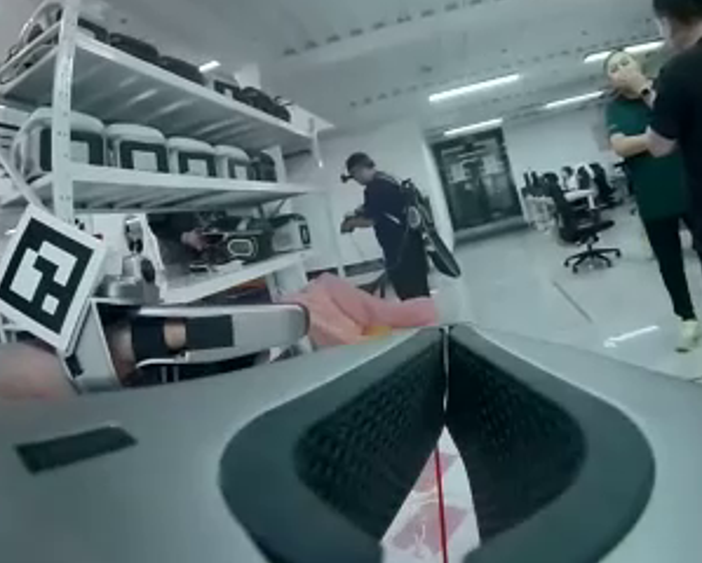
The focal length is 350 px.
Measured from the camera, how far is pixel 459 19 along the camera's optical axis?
2.620m

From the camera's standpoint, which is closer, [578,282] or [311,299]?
[311,299]

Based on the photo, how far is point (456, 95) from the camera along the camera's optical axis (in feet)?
13.547

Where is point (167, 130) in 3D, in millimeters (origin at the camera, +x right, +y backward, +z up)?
(-1136, -1970, 816)

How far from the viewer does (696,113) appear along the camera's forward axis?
0.597 meters

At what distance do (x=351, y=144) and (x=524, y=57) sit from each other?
292.7 cm

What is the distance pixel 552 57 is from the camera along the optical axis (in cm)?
366.1

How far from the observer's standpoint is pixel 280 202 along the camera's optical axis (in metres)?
3.036

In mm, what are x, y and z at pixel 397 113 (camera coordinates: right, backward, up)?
(602, -4631, 2353)

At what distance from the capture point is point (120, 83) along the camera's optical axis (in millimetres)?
1249

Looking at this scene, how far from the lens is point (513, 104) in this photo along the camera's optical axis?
166.01 inches

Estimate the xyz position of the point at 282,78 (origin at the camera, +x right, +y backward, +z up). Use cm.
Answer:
(-90.2, -374.0, 227.7)

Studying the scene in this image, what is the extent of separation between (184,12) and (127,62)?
68.16 inches

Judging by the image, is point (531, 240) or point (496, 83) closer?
point (496, 83)

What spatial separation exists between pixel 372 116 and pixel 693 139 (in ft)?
15.236

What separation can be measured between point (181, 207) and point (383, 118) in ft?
11.488

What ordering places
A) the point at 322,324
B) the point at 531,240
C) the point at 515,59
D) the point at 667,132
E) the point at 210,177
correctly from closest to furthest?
the point at 667,132
the point at 210,177
the point at 322,324
the point at 515,59
the point at 531,240

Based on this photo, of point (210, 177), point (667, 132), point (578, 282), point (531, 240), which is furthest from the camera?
point (531, 240)

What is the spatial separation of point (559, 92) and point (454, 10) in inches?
97.35

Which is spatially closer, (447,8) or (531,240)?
(447,8)

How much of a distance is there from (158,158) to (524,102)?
468.5 cm

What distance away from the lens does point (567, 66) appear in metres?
3.652

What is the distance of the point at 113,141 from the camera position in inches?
50.14
